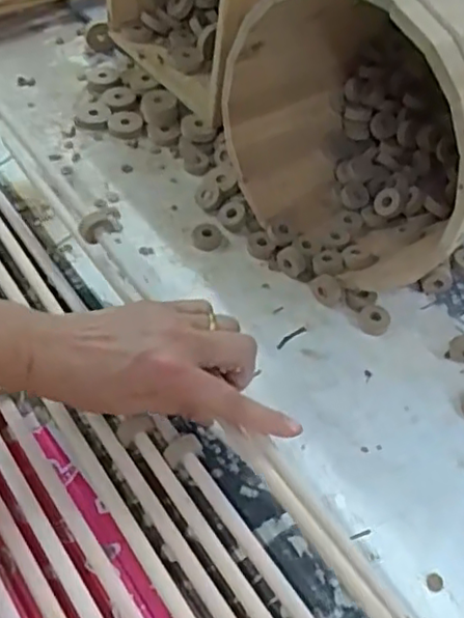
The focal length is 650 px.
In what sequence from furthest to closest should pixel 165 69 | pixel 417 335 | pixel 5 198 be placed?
pixel 165 69 → pixel 5 198 → pixel 417 335

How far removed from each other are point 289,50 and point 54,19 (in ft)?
1.241

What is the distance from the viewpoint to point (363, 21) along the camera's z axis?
55.4cm

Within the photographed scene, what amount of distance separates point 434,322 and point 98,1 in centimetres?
56.4

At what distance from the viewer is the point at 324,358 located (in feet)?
1.654

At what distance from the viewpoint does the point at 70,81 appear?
71.2 centimetres

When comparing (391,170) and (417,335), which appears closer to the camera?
(417,335)

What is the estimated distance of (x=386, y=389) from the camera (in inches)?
19.28

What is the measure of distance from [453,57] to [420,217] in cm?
18.6

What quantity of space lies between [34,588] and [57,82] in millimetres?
527

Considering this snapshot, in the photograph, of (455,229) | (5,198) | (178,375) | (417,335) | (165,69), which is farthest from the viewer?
(165,69)

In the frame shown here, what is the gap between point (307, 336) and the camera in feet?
1.690

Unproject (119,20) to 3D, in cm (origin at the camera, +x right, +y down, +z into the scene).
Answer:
(-11.9, -30.8, 70.5)

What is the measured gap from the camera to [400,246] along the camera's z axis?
1.792ft

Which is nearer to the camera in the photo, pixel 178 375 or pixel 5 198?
pixel 178 375

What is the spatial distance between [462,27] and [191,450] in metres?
0.320

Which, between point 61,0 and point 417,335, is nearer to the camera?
point 417,335

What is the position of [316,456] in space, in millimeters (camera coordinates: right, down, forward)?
(58, 102, 450)

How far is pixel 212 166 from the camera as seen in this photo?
2.052 feet

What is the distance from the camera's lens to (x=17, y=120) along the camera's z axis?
26.21 inches

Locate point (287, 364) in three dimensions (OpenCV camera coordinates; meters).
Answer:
(0.042, 0.043, 0.499)

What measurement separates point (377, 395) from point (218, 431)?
124 mm

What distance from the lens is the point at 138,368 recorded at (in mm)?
387
